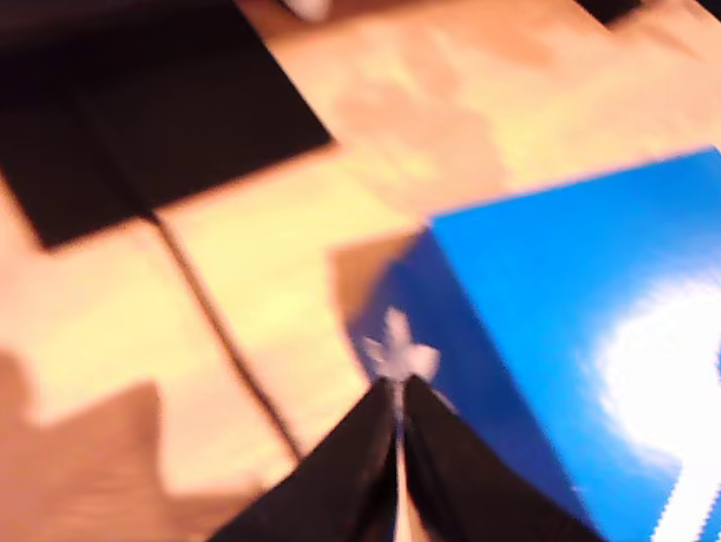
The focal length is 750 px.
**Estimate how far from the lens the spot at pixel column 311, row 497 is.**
0.091 m.

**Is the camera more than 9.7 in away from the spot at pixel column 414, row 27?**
Yes.

